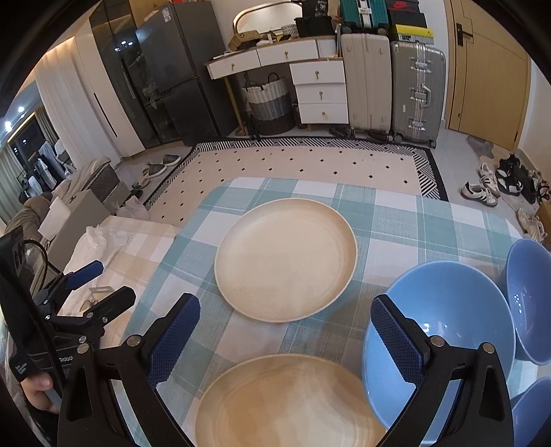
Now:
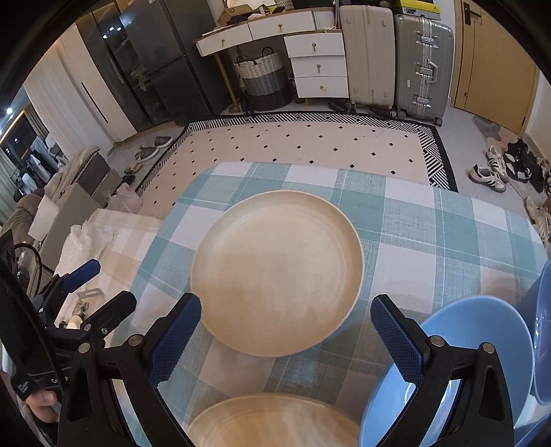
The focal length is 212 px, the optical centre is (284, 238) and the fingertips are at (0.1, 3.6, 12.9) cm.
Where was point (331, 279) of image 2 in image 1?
[330, 265]
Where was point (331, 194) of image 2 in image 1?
[331, 202]
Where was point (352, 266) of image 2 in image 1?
[348, 256]
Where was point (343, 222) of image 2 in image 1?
[341, 223]
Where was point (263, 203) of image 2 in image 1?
[276, 208]
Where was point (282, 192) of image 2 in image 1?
[291, 199]
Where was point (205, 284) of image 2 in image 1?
[226, 271]
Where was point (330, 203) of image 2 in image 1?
[331, 208]
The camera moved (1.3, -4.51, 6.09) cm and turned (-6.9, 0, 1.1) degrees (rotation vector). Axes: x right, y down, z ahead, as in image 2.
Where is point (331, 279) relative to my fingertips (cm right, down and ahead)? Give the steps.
In image 1: (330, 265)
Lens distortion: small
Without the rotation = (330, 265) rotated by (6.9, 0, -1.1) degrees = (330, 238)
Parallax in y = 238 − 279 = -41 px
Pixels from centre = 238 − 238 = 0 px
Depth = (focal length × move down − pixels from centre × move ahead) ÷ parallax = (212 × (-4.51) − 0 × 6.09) ÷ (-41) = (-956.12 − 0) ÷ (-41) = -956.12 ÷ (-41) = 23.3 cm
Right of the camera ≈ 5.3 cm
Down from the camera ≈ 4.6 cm
Offset = (right, down, depth) − fingertips = (5.3, 4.6, 23.3) − (0.1, 3.6, 12.9) = (5.2, 1.0, 10.4) cm
Between the fingers? no
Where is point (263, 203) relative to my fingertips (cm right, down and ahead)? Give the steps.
In image 1: (276, 208)
Lens distortion: small
Without the rotation = (276, 208) rotated by (6.9, 0, -1.1) degrees = (275, 182)
Parallax in y = 182 − 203 = -21 px
Pixels from centre = 182 − 238 = -56 px
Depth = (focal length × move down − pixels from centre × move ahead) ÷ parallax = (212 × (-4.51) − (-56) × 6.09) ÷ (-21) = (-956.12 − (-341.04)) ÷ (-21) = -615.08 ÷ (-21) = 29.3 cm
Right of the camera = (x − centre x) × depth ÷ focal length = (263 − 284) × 29.3 ÷ 212 = -2.9 cm
Down from the camera = (y − centre y) × depth ÷ focal length = (203 − 238) × 29.3 ÷ 212 = -4.8 cm
Offset = (right, down, depth) − fingertips = (-2.9, -4.8, 29.3) − (0.1, 3.6, 12.9) = (-3.0, -8.4, 16.4) cm
Between the fingers? no
